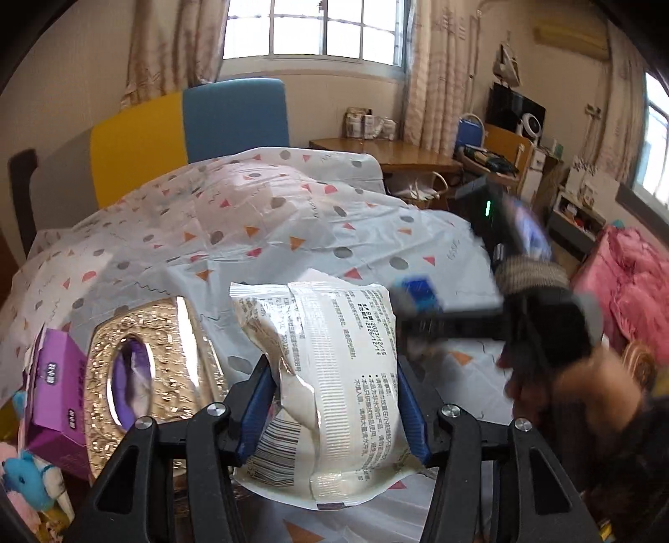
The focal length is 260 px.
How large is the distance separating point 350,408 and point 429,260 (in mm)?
389

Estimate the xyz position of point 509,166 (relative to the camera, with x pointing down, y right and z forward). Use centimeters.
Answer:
(-80.9, 114.0, 121.9)

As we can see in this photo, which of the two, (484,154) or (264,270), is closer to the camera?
(264,270)

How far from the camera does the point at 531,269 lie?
11.3 centimetres

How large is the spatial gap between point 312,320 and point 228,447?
2.37 inches

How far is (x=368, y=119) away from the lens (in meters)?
1.10

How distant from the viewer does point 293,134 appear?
1093mm

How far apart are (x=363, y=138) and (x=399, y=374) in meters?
1.36

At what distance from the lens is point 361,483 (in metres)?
0.09

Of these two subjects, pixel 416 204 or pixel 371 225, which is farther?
pixel 416 204

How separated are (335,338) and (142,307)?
20.0cm

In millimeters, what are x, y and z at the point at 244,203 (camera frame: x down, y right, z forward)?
(-181, -179, 481)

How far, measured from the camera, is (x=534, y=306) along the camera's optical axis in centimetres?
10.8

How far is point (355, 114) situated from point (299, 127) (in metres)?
0.31

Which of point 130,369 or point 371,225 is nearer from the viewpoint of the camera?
point 130,369

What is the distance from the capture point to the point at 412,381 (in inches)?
3.67

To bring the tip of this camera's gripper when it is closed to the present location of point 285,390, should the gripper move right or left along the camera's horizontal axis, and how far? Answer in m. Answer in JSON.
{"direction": "left", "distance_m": 0.018}

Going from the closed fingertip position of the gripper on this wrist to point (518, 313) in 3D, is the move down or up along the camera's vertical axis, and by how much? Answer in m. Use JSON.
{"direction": "up", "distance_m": 0.022}

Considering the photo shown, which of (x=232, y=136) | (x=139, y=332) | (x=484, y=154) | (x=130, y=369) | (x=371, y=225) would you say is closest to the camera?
(x=130, y=369)

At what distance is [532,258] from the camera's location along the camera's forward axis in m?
0.11

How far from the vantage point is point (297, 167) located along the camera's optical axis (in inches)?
27.01

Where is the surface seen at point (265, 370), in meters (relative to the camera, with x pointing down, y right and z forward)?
(0.032, -0.028, 0.099)

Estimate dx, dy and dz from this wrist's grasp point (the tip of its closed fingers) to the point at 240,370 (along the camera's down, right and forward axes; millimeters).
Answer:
(50, -99, 125)

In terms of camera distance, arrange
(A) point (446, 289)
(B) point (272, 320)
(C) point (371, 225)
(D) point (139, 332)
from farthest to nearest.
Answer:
(C) point (371, 225), (A) point (446, 289), (D) point (139, 332), (B) point (272, 320)

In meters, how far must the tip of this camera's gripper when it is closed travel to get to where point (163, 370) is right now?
0.12

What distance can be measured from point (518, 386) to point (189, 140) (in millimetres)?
1006

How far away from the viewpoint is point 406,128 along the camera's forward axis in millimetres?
1181
